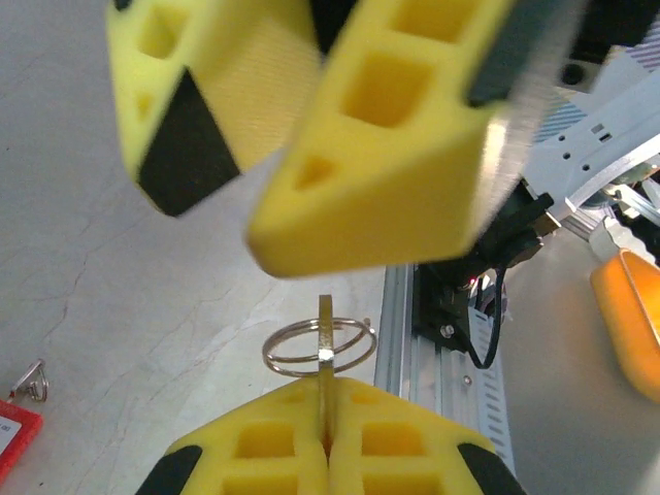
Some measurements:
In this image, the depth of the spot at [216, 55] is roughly 72mm.
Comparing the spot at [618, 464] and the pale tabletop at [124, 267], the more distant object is the spot at [618, 464].
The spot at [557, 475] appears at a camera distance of 397mm.
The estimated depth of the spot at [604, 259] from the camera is 716mm.
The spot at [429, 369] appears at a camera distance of 383mm.
